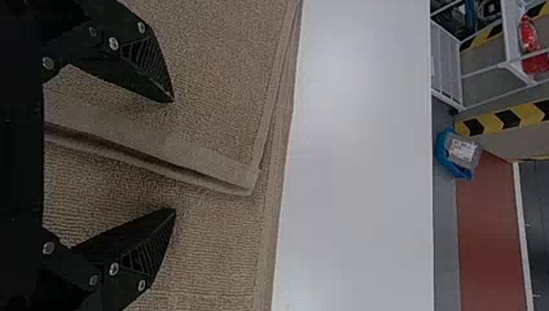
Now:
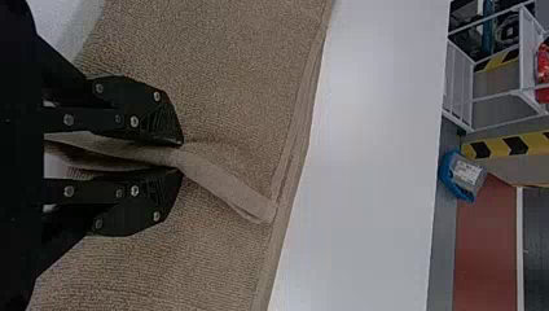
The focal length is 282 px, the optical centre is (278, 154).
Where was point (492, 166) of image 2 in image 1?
[487, 142]
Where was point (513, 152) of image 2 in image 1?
[506, 126]
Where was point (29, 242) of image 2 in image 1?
on the gripper
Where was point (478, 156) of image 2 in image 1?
[472, 133]
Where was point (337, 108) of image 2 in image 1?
[319, 56]
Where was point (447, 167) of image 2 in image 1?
[442, 147]
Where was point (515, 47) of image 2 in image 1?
[498, 22]
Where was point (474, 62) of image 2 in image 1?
[459, 41]
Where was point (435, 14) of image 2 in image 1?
out of view
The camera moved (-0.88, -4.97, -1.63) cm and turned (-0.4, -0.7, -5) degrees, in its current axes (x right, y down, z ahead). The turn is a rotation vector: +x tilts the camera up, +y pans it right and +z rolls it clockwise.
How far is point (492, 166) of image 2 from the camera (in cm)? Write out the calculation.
In image 1: (487, 142)
Lens distortion: small
Without the rotation = (487, 142) rotated by (0.4, 0.7, 5) degrees = (493, 158)
Shift in y = 158 − 166 = -8 px, too small to triangulate
Depth by eye ≈ 196.2 cm
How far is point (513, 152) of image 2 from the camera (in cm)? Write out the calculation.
In image 1: (506, 126)
Lens distortion: small
Without the rotation = (506, 126) rotated by (0.4, 0.7, 5) degrees = (514, 144)
Shift in y = 144 − 152 = -8 px, too small to triangulate
Depth by eye ≈ 170.1 cm
